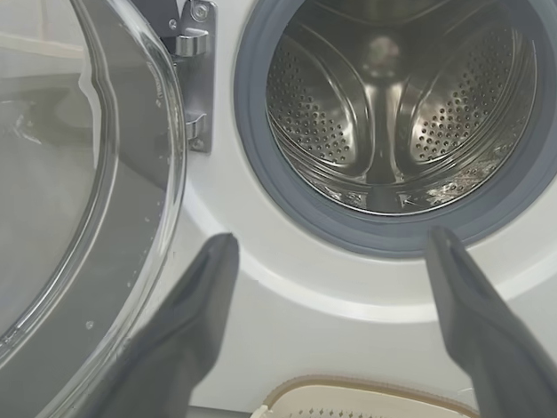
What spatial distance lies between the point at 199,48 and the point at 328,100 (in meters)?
0.131

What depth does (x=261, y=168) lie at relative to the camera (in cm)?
44.6

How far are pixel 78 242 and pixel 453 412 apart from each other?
1.472 ft

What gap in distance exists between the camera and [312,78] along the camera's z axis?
0.427m

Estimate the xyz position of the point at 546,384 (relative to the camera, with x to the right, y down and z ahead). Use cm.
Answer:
(4.0, 2.6, 6.0)

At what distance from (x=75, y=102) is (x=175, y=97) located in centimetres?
7.1

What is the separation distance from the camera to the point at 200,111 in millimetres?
423

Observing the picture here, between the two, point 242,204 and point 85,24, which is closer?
point 85,24

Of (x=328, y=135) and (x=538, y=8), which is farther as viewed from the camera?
(x=328, y=135)

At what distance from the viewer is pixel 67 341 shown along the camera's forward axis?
30.0 centimetres

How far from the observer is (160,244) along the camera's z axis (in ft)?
0.915

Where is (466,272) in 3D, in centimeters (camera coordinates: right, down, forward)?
(3.8, 1.3, 8.4)

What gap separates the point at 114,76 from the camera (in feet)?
0.870

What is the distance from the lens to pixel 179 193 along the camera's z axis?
27.7cm

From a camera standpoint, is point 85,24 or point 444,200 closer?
point 85,24

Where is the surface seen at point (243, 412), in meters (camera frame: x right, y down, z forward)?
(-0.044, 0.272, 0.604)

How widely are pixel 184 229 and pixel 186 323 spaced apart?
39.3 cm

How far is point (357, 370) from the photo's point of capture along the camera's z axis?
1.772ft

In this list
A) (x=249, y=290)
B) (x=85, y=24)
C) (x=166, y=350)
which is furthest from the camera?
(x=249, y=290)

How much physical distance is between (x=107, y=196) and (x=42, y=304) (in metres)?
0.081

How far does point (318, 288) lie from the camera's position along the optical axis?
1.670 feet

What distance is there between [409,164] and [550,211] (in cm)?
15.8

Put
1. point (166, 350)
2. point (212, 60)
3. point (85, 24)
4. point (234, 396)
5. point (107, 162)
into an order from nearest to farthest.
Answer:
point (166, 350) → point (85, 24) → point (107, 162) → point (212, 60) → point (234, 396)
